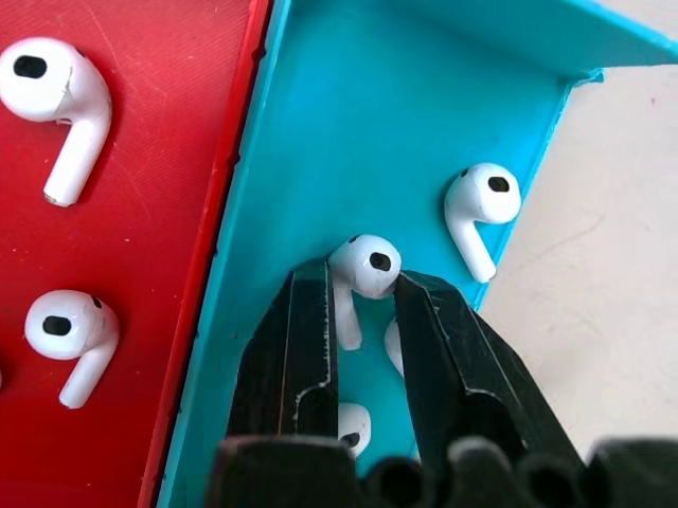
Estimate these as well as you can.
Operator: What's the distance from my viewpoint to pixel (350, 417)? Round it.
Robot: 11cm, roughly.
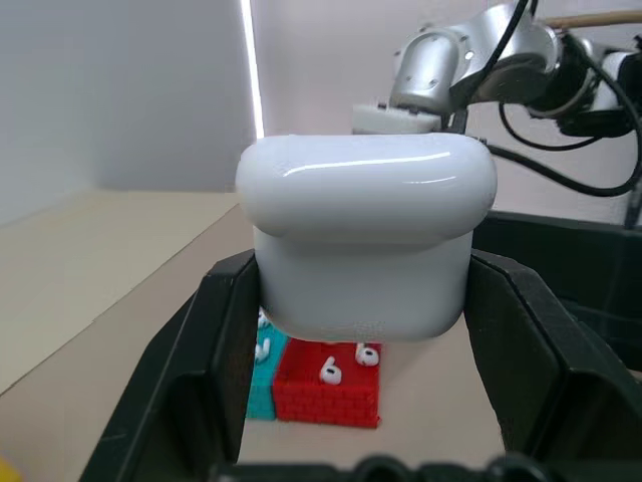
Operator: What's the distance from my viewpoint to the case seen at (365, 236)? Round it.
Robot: 8cm, roughly.
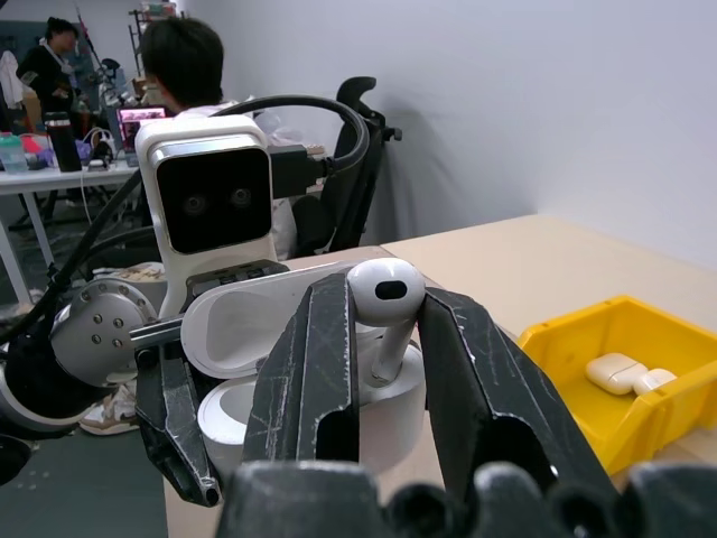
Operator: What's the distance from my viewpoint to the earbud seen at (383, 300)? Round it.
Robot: 9cm, roughly.
